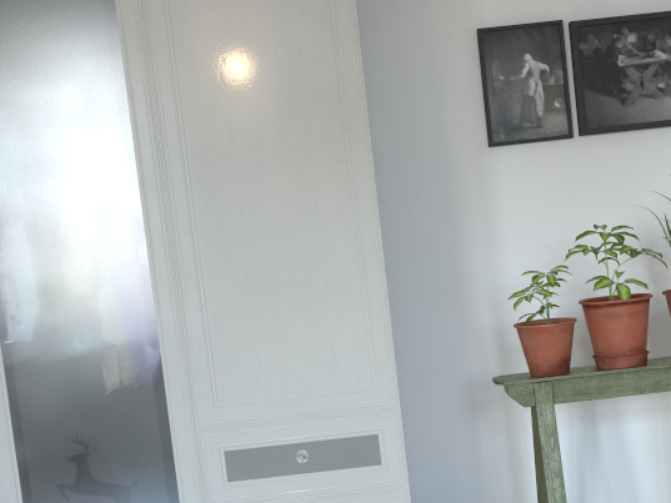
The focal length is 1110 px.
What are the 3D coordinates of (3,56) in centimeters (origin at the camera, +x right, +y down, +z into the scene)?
(-159, -93, 553)

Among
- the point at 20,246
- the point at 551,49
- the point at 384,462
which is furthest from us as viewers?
the point at 20,246

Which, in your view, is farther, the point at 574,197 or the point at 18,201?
the point at 18,201

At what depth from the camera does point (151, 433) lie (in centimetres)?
506

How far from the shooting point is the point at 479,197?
3280mm

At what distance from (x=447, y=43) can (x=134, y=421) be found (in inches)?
103

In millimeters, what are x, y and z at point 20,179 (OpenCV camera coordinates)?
(-1434, -325, 5210)

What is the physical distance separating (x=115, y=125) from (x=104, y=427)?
1.37 metres

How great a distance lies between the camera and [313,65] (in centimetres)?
255

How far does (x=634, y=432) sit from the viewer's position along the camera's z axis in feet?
10.7

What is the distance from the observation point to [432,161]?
10.8 ft

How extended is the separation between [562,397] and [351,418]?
584 mm

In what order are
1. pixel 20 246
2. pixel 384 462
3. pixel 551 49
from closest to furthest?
pixel 384 462 < pixel 551 49 < pixel 20 246

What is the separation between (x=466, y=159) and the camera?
3278 mm

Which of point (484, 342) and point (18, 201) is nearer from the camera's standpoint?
point (484, 342)

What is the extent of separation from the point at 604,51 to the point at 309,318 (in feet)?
4.31

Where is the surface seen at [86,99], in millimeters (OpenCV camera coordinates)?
(-1168, -713, 5384)

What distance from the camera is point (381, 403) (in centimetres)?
255

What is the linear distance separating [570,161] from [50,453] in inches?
117

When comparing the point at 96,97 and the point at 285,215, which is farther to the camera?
the point at 96,97

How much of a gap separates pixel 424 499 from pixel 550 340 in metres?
0.81

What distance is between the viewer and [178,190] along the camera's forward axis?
257 centimetres

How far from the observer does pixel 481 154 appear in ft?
10.7
